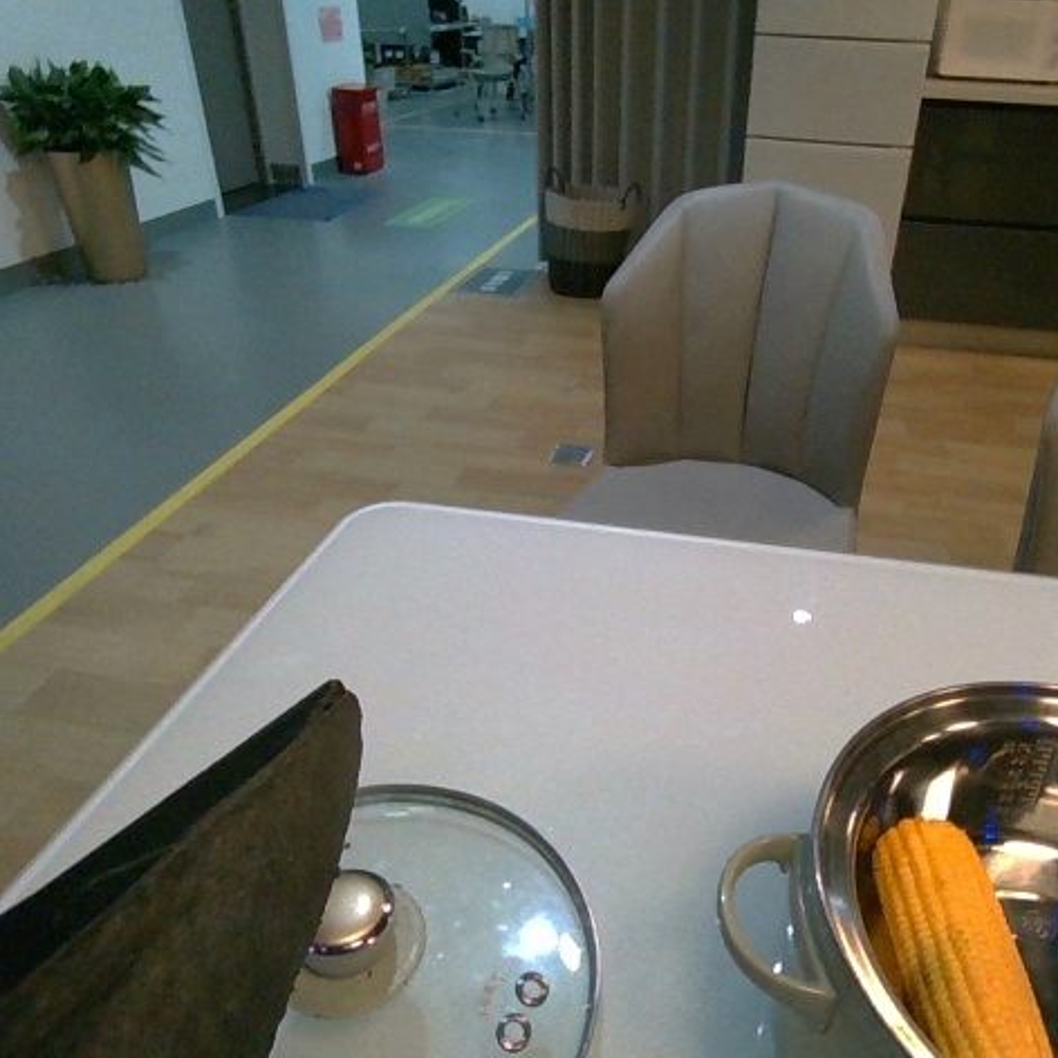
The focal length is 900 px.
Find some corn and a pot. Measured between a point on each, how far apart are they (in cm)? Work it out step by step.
Corn: pixel (967, 989), depth ≈ 32.7 cm
Pot: pixel (982, 756), depth ≈ 42.8 cm
Offset across the image ≈ 7.5 cm
Depth offset = 42.8 − 32.7 = 10.1 cm
Straight-line distance = √(offset across the image² + depth offset²) = √(7.5² + 10.1²) = 12.6 cm
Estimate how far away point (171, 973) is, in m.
0.067
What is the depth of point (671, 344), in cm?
151.3
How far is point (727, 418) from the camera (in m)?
1.580
